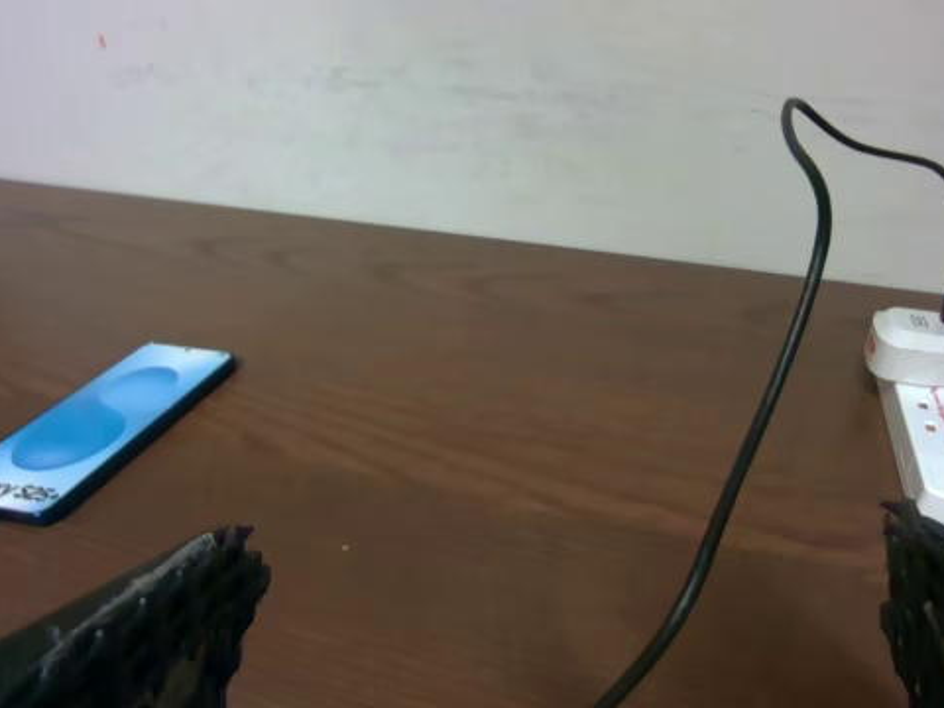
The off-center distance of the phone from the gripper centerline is 274 millimetres left.
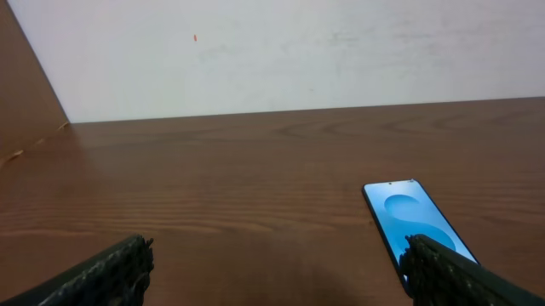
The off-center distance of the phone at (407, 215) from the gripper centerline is 150 millimetres right.
